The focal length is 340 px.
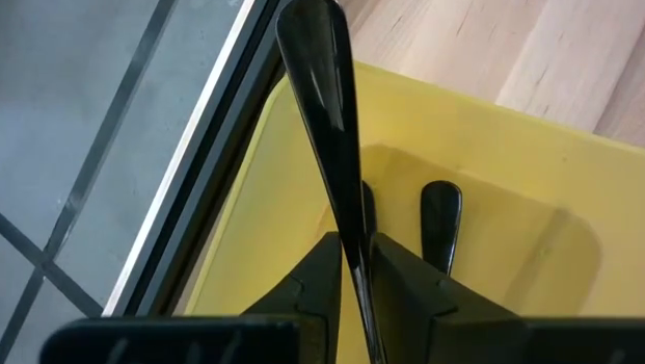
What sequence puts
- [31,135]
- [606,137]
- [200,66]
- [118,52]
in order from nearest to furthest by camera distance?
[606,137] → [200,66] → [118,52] → [31,135]

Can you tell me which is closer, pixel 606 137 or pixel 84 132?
pixel 606 137

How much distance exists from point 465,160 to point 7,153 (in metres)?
1.976

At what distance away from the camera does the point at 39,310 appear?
1340 millimetres

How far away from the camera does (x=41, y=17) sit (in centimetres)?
149.6

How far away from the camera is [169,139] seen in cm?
121.8

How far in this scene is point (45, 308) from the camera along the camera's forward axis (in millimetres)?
1333

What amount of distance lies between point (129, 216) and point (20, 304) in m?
0.663

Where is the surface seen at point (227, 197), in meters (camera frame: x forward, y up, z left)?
(0.175, -0.008, 0.049)

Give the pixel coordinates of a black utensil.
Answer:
(319, 91)

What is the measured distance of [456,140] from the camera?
0.142m

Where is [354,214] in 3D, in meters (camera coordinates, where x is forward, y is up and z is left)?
(0.094, -0.009, -0.009)

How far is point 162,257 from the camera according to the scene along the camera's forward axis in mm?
163

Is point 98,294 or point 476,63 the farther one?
point 98,294

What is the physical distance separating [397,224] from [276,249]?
5.4 centimetres

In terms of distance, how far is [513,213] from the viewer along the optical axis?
5.25 inches

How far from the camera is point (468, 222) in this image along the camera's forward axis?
13.8 cm

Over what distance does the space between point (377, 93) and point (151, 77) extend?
135.5 centimetres
